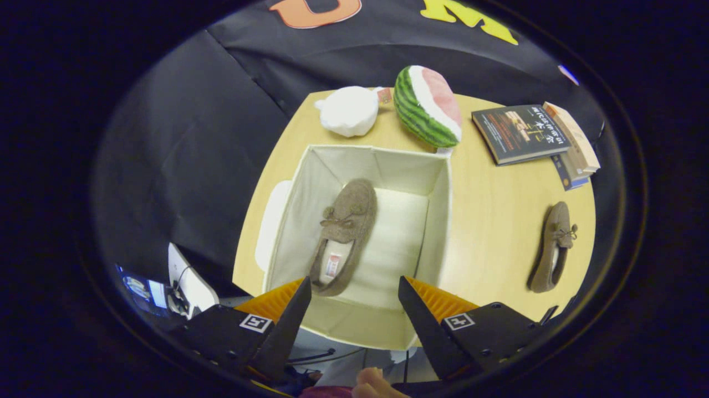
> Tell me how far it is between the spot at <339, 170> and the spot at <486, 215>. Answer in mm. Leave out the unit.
308
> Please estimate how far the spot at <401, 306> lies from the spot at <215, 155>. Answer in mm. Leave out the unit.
912
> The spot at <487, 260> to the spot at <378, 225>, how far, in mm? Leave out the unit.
238
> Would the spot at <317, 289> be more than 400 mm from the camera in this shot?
nope
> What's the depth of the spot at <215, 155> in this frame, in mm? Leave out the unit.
602
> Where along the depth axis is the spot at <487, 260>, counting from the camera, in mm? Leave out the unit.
252
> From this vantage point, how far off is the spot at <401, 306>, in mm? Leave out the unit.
258
